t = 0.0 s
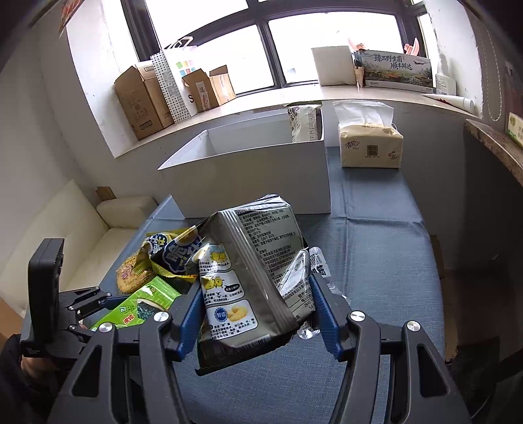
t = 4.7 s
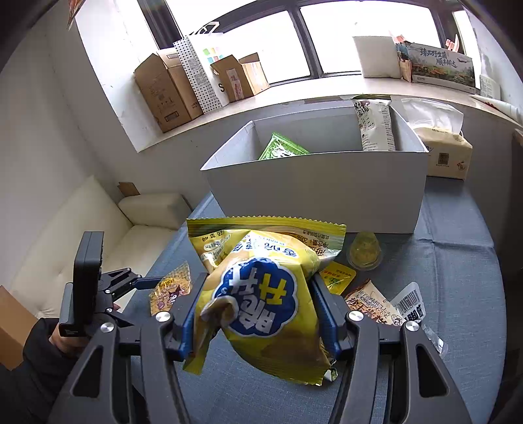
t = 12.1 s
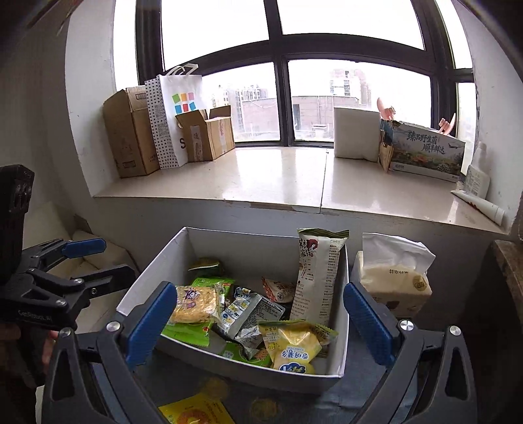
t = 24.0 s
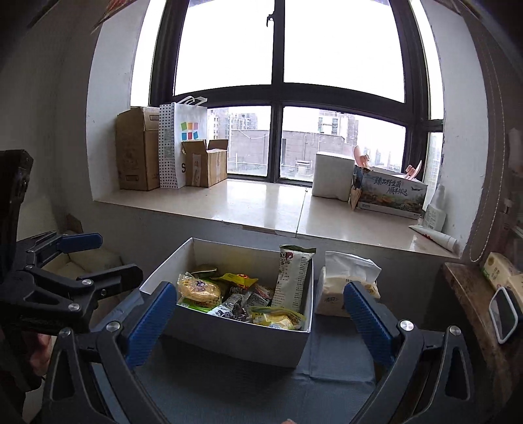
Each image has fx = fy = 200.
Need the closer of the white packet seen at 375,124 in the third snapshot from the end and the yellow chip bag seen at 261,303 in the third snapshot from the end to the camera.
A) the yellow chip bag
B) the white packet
A

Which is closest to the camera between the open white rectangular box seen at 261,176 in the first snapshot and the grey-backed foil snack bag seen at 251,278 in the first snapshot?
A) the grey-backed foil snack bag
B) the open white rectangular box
A

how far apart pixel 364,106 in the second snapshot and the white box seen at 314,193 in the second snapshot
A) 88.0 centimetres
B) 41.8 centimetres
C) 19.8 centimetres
C

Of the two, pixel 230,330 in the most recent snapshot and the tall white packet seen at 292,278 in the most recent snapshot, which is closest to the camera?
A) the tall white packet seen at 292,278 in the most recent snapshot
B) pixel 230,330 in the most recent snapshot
B

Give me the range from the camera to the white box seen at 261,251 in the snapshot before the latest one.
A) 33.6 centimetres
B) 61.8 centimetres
A

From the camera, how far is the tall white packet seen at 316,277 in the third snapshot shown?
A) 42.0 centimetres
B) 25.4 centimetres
B

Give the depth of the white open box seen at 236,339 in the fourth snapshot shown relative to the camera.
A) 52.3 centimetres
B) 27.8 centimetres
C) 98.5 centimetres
B

